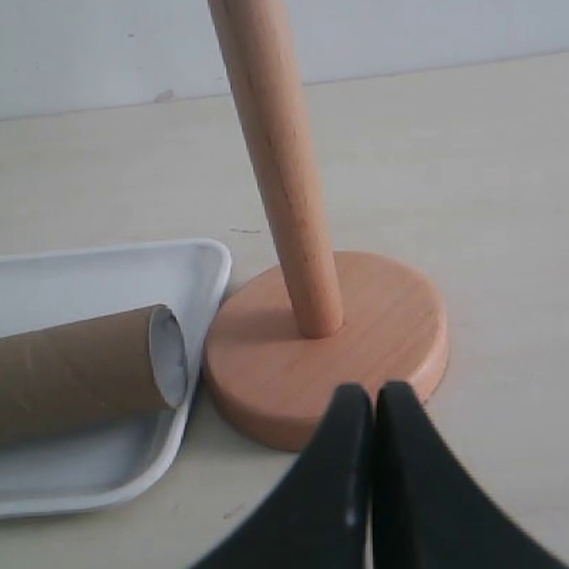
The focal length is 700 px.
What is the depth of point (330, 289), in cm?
34.3
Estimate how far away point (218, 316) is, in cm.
37.8
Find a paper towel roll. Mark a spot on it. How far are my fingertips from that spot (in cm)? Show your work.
Where the fingertips would meet: pixel (376, 433), depth ≈ 12.0 cm
Paper towel roll: pixel (83, 374), depth ≈ 31.5 cm
Ahead = object depth - fingertip depth = 31.5 - 12.0 = 19.5 cm
Right of the fingertips ≈ -13.2 cm
Down from the fingertips ≈ 2.5 cm
Total distance = √(ahead² + right² + down²) = √(19.5² + (-13.2)² + 2.5²) = 23.7 cm
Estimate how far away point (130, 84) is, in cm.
67.0
